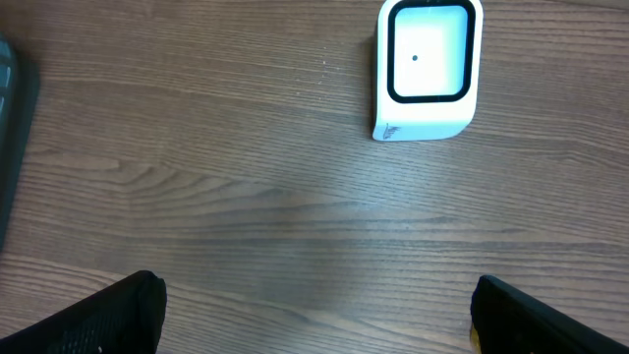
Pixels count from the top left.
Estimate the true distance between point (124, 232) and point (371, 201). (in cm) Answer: 27.3
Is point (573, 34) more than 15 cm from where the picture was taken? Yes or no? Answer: Yes.
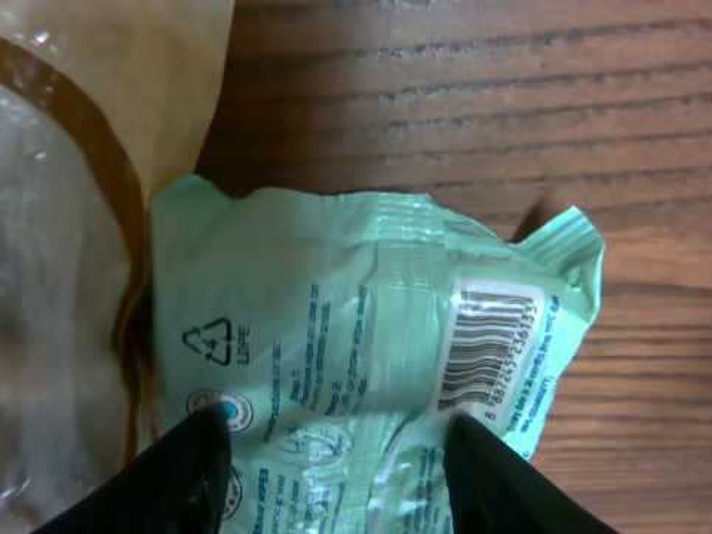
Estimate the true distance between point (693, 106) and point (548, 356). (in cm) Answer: 5.7
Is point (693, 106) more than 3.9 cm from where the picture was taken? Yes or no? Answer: Yes.
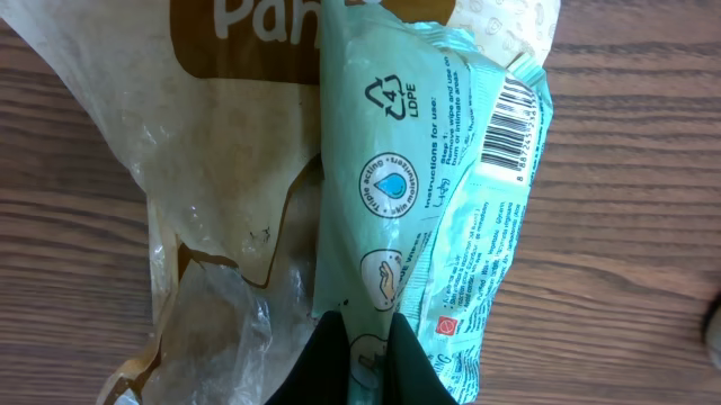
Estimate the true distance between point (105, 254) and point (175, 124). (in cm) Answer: 6.1
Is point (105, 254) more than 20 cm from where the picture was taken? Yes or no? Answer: No.
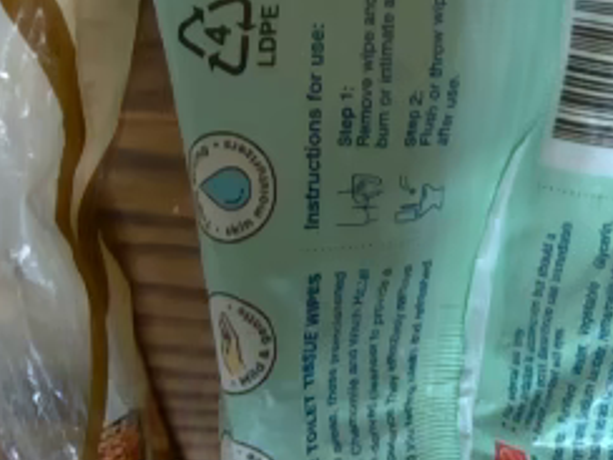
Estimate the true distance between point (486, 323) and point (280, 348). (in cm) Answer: 2.8
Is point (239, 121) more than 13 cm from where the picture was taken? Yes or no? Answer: No.
